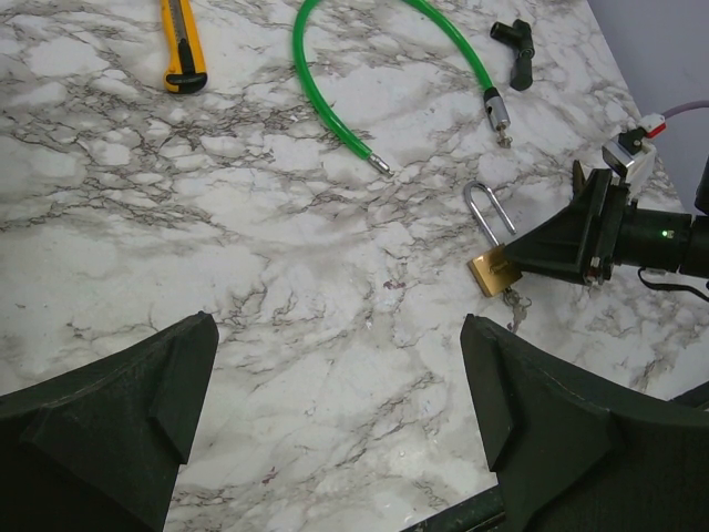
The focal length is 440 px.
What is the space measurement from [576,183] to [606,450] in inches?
24.27

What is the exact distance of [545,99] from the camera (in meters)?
0.64

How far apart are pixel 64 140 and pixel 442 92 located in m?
0.42

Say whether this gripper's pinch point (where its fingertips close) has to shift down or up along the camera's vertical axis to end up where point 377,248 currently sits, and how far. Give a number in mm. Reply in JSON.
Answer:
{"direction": "up", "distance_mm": 42}

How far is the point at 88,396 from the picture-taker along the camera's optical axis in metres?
0.08

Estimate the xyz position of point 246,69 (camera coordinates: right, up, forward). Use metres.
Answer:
(-0.115, 0.207, 0.442)

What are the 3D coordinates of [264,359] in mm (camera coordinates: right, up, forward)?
(-78, -73, 359)

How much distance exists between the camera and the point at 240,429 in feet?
1.10

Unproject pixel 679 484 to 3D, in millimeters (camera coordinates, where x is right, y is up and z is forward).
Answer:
(41, -27, 54)

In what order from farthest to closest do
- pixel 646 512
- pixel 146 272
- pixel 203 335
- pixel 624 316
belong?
1. pixel 624 316
2. pixel 146 272
3. pixel 203 335
4. pixel 646 512

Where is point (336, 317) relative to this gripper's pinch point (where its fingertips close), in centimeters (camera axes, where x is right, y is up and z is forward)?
(-1.3, -2.3, 24.8)

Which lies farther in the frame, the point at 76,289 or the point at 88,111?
the point at 88,111

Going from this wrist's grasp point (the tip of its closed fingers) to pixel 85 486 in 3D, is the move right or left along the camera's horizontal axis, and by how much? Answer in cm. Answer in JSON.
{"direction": "left", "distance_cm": 4.4}

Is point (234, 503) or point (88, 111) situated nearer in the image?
point (234, 503)

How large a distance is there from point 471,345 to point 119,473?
104 mm

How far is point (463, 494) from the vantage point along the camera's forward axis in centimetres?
39.4

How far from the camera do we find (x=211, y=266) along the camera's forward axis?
36.5cm

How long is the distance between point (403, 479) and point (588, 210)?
30.2cm

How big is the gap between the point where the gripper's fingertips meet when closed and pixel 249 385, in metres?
0.23

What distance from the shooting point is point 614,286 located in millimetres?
572

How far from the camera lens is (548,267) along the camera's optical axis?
44.3 centimetres

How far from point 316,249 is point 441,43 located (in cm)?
36.9

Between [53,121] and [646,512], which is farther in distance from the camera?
[53,121]

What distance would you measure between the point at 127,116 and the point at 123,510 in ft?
1.22

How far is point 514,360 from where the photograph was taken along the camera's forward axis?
10.3 cm

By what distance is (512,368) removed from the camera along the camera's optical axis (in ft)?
0.34

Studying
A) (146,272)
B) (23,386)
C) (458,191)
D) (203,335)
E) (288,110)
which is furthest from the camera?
(458,191)
